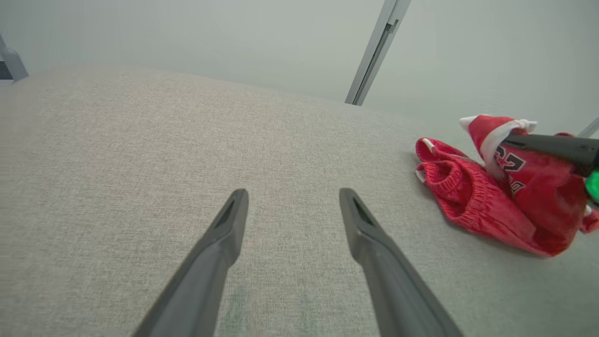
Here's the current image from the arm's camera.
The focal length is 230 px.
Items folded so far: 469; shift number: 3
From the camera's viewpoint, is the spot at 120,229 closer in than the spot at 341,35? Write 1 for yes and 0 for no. 1
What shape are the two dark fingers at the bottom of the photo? Long and narrow, with rounded tips
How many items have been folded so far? 469 items
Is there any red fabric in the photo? Yes, there is red fabric on the right side.
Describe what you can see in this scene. A wide, pale speckled surface fills most of the view, with a plain light background behind it. A crumpled red and white piece of fabric is on the right, with a dark gripper-like part reaching over it. Two dark gripper fingers point into the view from the bottom edge.
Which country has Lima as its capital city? Peru
